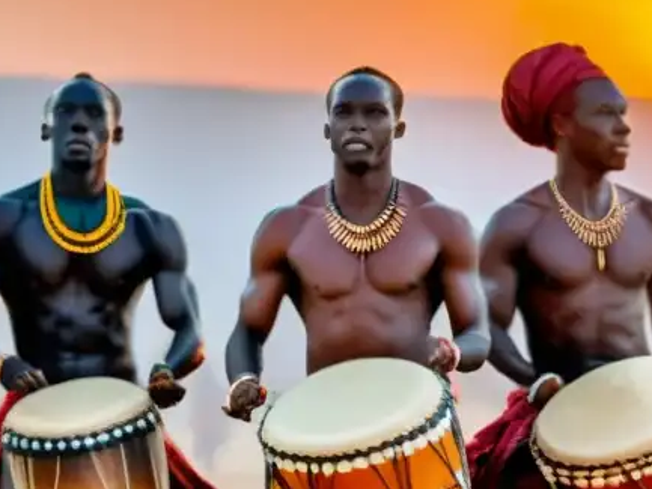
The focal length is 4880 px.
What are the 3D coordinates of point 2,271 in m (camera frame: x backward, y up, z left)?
(-16.36, -0.09, 1.09)

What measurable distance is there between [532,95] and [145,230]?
1.43 meters

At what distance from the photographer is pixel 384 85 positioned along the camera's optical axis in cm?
1578

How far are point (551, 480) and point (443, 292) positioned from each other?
0.82 meters

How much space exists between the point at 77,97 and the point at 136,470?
1.51 m

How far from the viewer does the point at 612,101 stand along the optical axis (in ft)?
54.0

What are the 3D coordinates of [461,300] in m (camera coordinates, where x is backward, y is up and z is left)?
(-15.71, -0.18, -0.44)

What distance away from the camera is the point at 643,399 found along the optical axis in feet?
49.8

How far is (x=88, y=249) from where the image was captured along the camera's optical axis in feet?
53.4

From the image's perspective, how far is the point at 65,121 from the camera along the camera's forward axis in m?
16.3

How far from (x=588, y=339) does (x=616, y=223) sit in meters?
0.43

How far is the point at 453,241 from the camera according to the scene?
1574 cm

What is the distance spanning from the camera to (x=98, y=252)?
16284 mm

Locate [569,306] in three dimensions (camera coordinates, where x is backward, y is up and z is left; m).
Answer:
(-16.23, -0.21, -0.81)

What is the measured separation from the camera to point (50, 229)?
16301 mm

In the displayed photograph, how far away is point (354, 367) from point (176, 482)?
1.57m

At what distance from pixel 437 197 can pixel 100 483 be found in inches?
66.9

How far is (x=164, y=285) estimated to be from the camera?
1630cm
